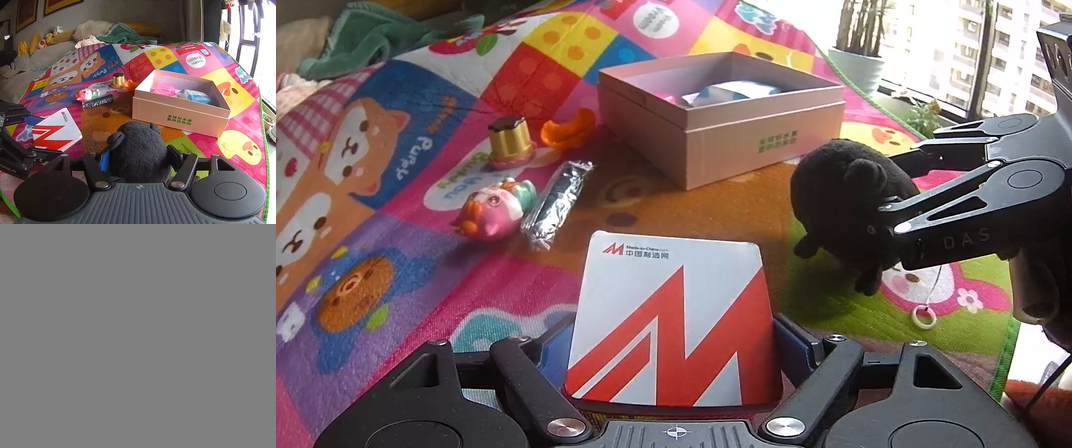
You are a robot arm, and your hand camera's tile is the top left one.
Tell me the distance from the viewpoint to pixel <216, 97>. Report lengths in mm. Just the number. 298
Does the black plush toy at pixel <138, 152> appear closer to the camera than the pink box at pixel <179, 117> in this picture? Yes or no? Yes.
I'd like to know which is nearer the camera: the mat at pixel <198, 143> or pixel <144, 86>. mat at pixel <198, 143>
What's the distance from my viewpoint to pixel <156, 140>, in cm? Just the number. 12
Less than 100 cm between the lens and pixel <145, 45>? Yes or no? Yes.
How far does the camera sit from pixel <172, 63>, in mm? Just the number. 451
